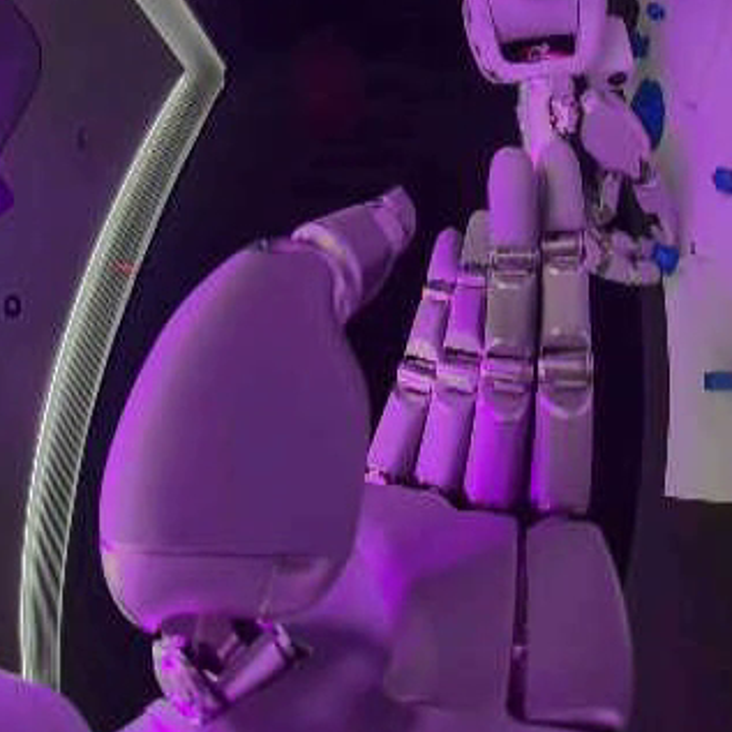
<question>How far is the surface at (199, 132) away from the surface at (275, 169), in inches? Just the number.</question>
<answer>26.5</answer>
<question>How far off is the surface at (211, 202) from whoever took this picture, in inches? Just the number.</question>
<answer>42.8</answer>
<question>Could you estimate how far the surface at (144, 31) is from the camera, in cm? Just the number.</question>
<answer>84.3</answer>
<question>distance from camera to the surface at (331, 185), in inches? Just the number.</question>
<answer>35.5</answer>
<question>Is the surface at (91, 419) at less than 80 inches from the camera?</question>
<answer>yes</answer>
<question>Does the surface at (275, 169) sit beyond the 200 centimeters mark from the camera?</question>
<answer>no</answer>
